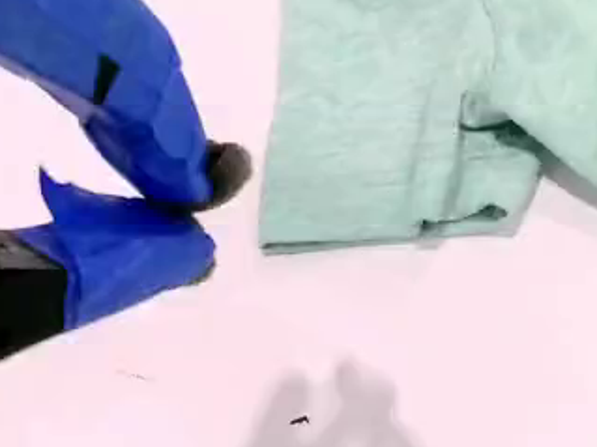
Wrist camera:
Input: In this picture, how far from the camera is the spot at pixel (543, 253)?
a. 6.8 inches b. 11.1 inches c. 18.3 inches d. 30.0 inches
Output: a
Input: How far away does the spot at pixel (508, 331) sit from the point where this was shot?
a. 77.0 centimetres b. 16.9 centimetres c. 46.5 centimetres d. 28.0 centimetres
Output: b
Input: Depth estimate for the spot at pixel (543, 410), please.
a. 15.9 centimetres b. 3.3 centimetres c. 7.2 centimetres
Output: a
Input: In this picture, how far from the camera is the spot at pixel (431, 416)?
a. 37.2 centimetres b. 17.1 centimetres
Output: b
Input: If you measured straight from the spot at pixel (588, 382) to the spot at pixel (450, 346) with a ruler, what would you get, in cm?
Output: 2.9 centimetres
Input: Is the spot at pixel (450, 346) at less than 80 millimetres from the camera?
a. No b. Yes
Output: a
